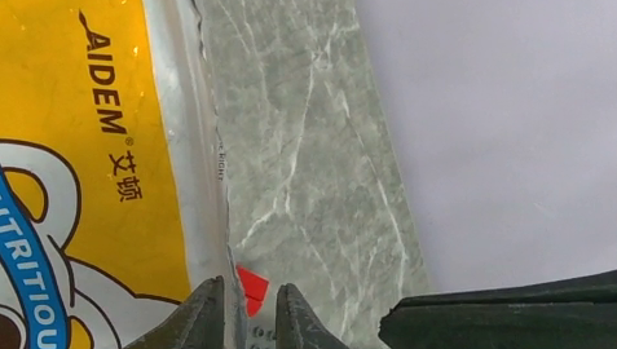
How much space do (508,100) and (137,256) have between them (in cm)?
50.7

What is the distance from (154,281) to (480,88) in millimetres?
510

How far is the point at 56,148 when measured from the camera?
0.176 meters

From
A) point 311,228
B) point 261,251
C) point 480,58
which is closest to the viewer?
point 261,251

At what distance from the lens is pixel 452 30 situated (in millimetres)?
627

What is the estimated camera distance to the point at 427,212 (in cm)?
70.3

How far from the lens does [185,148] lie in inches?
6.91

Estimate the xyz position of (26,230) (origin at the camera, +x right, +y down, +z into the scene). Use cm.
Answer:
(-9.6, 1.9, 18.3)

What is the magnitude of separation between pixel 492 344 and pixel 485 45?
49.7 cm

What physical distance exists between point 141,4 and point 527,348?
0.151 m

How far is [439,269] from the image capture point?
71.3 centimetres

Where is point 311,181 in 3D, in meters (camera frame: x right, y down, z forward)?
(0.002, 0.008, 0.579)

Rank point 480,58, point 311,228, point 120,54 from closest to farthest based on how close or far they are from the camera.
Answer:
1. point 120,54
2. point 311,228
3. point 480,58

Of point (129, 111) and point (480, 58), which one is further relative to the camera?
point (480, 58)

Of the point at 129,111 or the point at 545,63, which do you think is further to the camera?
the point at 545,63

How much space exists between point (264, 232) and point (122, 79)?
1.204 ft

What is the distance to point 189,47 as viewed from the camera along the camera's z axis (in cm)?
16.6

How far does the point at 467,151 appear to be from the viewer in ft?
2.129

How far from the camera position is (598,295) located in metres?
0.164

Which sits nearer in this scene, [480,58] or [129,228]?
[129,228]

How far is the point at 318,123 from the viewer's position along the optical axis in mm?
599

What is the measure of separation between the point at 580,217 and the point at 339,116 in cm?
26.8

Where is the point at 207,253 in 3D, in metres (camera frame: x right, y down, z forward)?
(-0.034, 0.026, 0.182)
